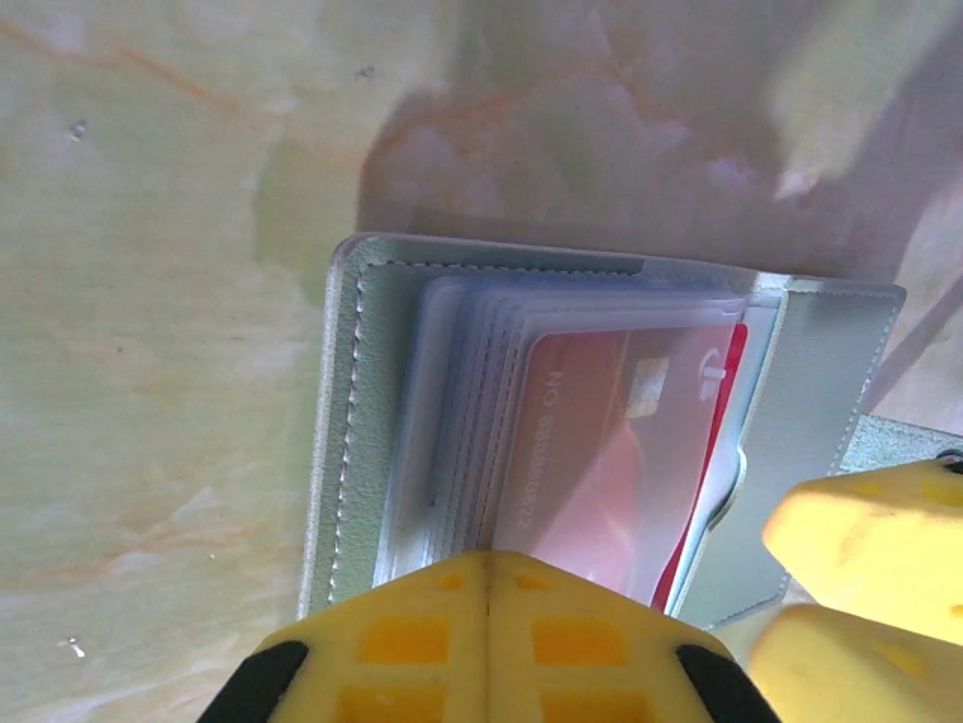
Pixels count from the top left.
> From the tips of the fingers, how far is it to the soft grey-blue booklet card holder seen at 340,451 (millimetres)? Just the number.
29
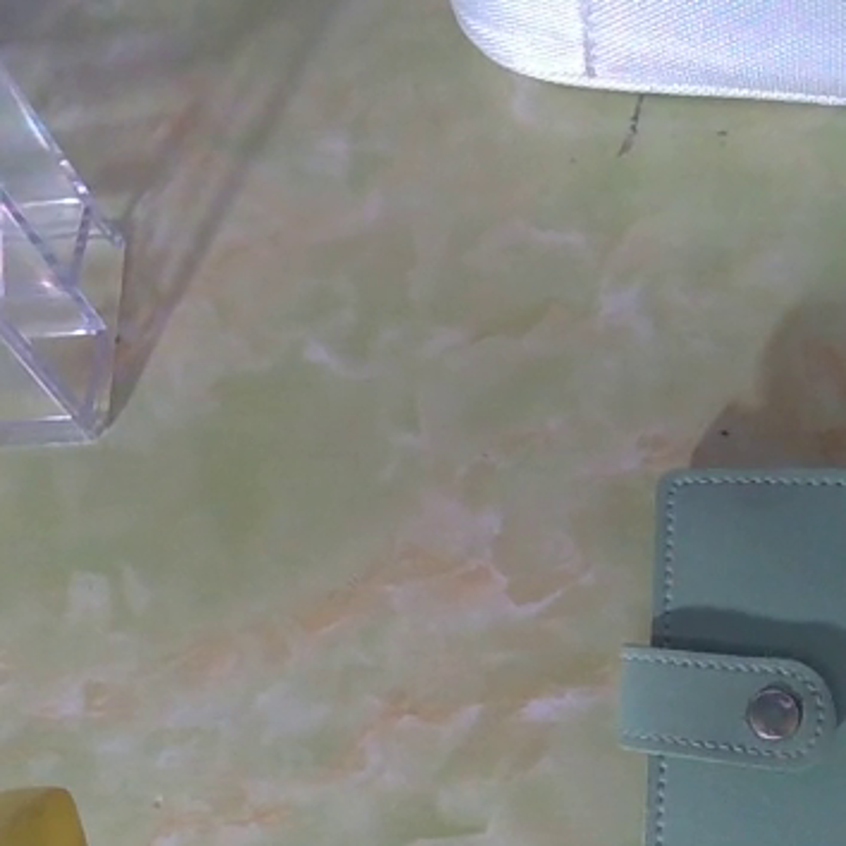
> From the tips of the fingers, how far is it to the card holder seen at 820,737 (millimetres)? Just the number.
111
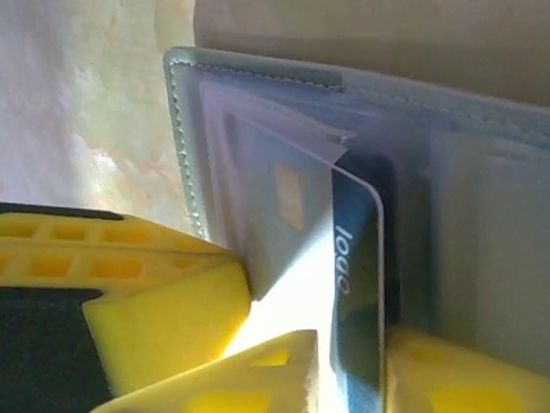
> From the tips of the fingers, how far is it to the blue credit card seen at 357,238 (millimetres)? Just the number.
21
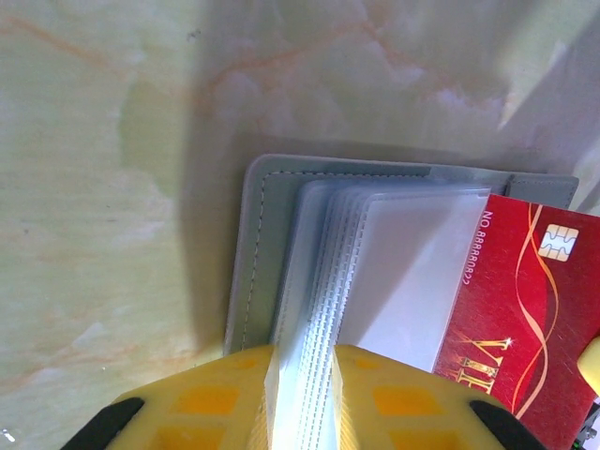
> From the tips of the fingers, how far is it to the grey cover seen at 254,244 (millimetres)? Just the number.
31
